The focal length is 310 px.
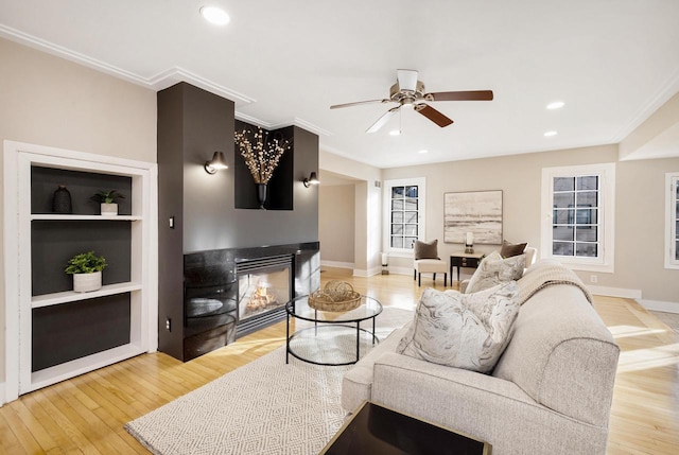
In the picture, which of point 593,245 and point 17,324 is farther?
point 593,245

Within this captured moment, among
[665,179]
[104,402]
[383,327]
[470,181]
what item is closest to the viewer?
[104,402]

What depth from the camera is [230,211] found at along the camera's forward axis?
3.30 metres

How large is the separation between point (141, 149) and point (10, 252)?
1.26 meters

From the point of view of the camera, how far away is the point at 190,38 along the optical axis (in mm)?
2232

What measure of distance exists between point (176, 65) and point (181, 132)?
545mm

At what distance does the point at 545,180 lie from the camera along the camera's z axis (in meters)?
5.59

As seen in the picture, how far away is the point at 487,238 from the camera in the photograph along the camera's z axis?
20.0 ft

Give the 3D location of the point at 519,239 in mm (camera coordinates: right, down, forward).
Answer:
(3368, 219, 5812)

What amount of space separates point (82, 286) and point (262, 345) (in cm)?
164

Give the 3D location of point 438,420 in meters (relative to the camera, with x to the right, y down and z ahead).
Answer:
(0.39, 0.75, 1.21)

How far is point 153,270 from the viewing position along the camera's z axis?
9.77 feet

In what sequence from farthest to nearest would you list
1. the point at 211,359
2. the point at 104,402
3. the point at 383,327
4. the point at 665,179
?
the point at 665,179
the point at 383,327
the point at 211,359
the point at 104,402

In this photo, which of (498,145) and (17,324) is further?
(498,145)

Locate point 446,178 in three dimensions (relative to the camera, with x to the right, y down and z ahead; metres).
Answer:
(2.26, -1.04, 6.59)

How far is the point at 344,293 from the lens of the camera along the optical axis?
2768 millimetres

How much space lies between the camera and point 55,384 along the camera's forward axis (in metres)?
2.41

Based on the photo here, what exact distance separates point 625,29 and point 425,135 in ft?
8.64

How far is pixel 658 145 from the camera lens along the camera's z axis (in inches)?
154

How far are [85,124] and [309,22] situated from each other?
2031 mm

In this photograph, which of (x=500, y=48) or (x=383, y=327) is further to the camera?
(x=383, y=327)

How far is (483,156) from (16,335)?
6.75 metres

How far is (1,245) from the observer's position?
84.8 inches
